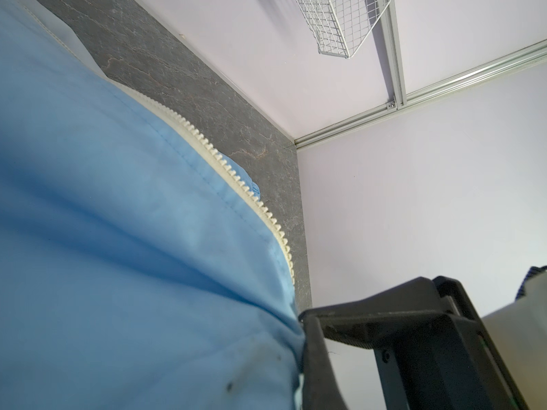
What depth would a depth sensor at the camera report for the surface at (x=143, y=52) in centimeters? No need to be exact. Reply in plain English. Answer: I'd estimate 41 centimetres.
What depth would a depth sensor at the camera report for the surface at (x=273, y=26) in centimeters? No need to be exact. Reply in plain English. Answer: I'd estimate 50 centimetres.
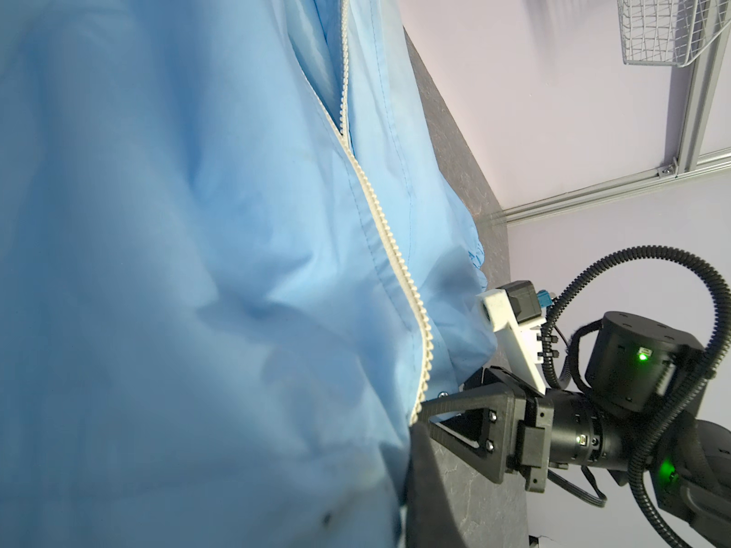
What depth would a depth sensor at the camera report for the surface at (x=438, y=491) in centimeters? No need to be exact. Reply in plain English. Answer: I'd estimate 7 centimetres.
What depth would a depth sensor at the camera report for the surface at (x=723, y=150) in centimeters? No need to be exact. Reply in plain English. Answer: I'd estimate 58 centimetres.
